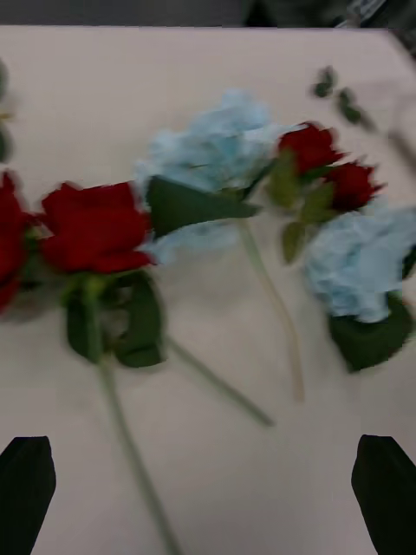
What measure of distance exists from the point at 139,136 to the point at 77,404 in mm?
282

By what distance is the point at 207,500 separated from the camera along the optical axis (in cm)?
26.6

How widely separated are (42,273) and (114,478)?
16.6cm

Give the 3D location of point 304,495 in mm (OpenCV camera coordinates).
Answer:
(89, 197, 304)

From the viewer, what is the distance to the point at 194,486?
266mm

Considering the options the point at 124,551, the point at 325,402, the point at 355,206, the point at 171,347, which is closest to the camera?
the point at 124,551

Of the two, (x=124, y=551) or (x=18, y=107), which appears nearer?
(x=124, y=551)

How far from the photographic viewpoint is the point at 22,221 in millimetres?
218

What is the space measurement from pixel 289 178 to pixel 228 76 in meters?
0.203

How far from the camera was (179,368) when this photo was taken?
11.68 inches

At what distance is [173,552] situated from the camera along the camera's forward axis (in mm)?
243

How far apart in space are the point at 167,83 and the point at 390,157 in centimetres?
44.1

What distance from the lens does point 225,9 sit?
6.946ft

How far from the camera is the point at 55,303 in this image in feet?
0.892

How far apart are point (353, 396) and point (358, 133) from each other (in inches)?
18.54

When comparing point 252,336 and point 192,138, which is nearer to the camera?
point 192,138

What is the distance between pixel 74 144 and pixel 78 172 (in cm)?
3.3

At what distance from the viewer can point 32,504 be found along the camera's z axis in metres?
0.092

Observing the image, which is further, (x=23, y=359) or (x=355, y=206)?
(x=355, y=206)

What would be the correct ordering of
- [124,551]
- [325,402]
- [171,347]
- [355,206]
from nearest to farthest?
[124,551]
[171,347]
[325,402]
[355,206]

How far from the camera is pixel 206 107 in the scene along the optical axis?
447 millimetres

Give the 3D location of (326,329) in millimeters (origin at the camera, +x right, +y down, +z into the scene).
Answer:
(139, 60, 392)

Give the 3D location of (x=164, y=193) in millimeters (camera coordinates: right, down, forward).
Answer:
(-32, -65, 262)
